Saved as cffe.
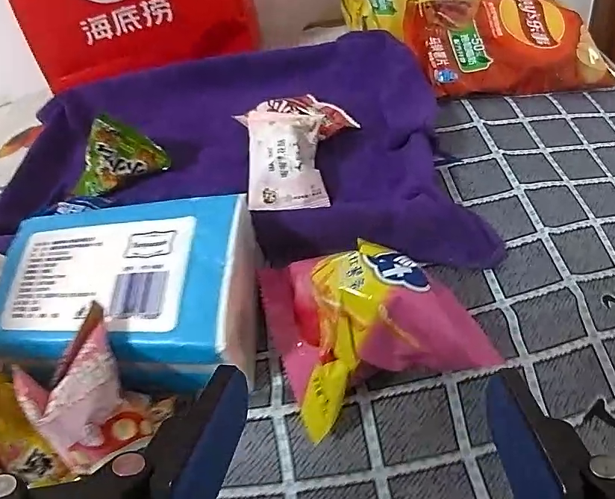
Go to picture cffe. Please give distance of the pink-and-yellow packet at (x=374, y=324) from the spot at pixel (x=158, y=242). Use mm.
114 millimeters

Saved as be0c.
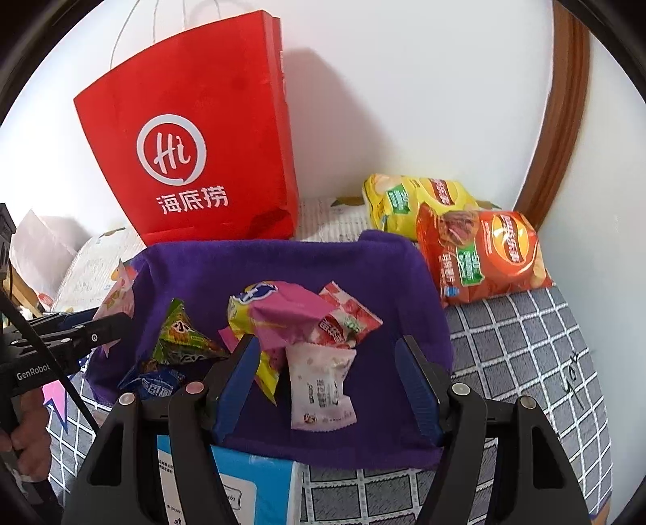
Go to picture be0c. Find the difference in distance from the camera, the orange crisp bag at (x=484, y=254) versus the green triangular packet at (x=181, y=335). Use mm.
41 millimeters

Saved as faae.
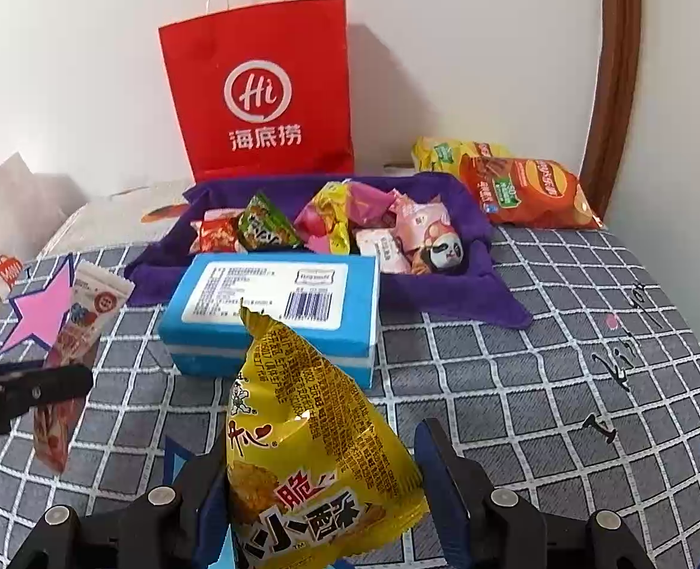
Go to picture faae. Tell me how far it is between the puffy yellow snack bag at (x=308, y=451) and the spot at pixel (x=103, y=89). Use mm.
673 millimeters

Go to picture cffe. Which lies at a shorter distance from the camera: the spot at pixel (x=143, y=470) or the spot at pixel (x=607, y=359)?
The spot at pixel (x=143, y=470)

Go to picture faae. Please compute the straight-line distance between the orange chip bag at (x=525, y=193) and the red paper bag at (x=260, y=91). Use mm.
351 millimeters

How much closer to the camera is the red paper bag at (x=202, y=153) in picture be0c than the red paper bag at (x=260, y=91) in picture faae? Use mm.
209 millimeters

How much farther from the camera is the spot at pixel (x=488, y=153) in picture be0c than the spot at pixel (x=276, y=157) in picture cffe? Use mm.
46 millimeters

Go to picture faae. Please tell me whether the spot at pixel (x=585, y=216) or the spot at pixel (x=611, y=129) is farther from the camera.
The spot at pixel (x=611, y=129)

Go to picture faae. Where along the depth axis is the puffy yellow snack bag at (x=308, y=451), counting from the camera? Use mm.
86 millimeters

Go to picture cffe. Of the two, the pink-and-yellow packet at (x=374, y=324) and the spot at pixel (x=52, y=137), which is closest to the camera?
The pink-and-yellow packet at (x=374, y=324)

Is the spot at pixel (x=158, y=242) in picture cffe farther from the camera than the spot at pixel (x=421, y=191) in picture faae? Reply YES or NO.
NO

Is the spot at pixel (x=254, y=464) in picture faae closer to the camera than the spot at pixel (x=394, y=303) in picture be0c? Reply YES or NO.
YES

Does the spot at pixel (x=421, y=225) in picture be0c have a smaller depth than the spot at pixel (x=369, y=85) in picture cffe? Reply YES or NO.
YES

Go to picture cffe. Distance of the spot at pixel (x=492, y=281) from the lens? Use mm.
245 millimeters

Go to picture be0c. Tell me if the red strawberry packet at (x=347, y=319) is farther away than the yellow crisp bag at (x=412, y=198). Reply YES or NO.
NO

